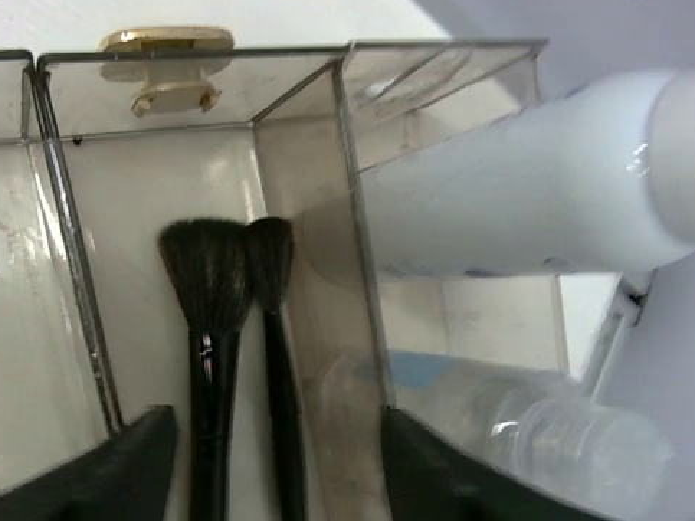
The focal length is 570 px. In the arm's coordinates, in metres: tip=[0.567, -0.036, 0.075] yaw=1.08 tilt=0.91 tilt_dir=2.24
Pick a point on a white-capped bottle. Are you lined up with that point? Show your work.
White-capped bottle: pixel (538, 196)
Spot straight below the gripper: (207, 391)
Gap right in the picture ≈ 0.044 m
Gap up in the picture ≈ 0.053 m
Picture right, in the arm's axes = (cos(yaw), sin(yaw)) = (cos(1.08), sin(1.08)) = (0.471, 0.882)
Picture up, in the arm's axes = (-sin(yaw), cos(yaw)) = (-0.882, 0.471)
Move = gap right × picture right + gap up × picture up = 0.044 × (0.471, 0.882) + 0.053 × (-0.882, 0.471) = (-0.026, 0.064) m
Target = tip + move = (0.567, -0.036) + (-0.026, 0.064) = (0.541, 0.028) m
Distance to move = √((-0.026)² + 0.064²) = 0.069 m
Lined up (within 0.02 m)? 0.069 ≥ 0.02, so no
